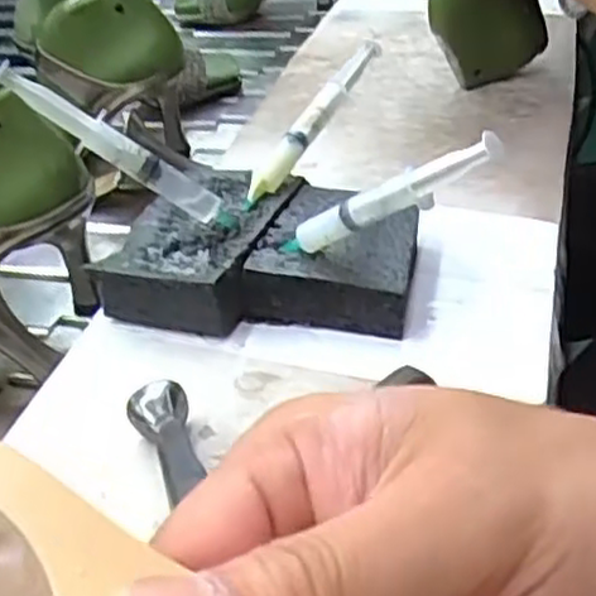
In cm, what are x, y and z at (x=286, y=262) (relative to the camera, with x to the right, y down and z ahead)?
(-0.6, -1.9, 47.0)

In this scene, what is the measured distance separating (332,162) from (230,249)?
17.0cm

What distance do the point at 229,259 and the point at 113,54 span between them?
0.340 m

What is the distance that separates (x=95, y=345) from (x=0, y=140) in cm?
14.2

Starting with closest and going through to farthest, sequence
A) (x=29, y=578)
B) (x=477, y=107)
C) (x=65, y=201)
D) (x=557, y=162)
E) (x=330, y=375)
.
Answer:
(x=29, y=578)
(x=330, y=375)
(x=65, y=201)
(x=557, y=162)
(x=477, y=107)

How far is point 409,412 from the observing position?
0.582 feet

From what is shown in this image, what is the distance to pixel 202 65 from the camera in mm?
875

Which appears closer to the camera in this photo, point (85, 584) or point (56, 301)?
point (85, 584)

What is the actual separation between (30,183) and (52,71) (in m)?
0.251

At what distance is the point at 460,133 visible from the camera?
649 mm

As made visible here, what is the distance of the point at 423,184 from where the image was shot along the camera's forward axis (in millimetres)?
416

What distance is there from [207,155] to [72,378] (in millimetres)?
371

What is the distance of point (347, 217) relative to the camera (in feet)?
1.477

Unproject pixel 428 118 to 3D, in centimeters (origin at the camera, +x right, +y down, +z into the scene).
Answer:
(10.0, -13.8, 66.9)

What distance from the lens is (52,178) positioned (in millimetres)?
532

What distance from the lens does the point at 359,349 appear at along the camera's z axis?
462 millimetres

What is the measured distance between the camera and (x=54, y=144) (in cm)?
52.1

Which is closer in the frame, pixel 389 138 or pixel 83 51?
pixel 389 138

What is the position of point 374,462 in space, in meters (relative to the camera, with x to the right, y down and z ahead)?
(0.015, 0.032, 0.173)

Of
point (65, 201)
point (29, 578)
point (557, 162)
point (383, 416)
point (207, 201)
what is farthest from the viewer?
point (557, 162)

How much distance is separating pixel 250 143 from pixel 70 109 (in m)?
0.211

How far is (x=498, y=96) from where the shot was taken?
701 millimetres
